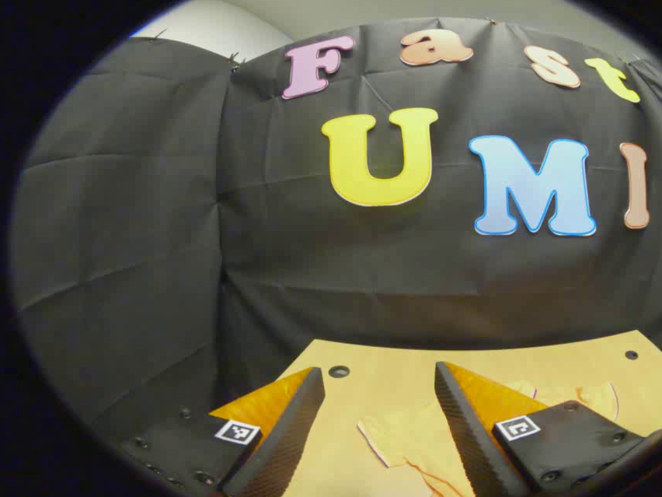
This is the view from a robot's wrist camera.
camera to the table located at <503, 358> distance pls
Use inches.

approx. 20.4 inches

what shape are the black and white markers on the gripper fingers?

They're square.

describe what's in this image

A two-fingered gripper with black and orange fingers reaches over a light wooden table with some crumpled yellowish material on it, in front of a black cloth backdrop with colorful letters reading "Fast UMI".

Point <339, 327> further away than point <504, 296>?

yep

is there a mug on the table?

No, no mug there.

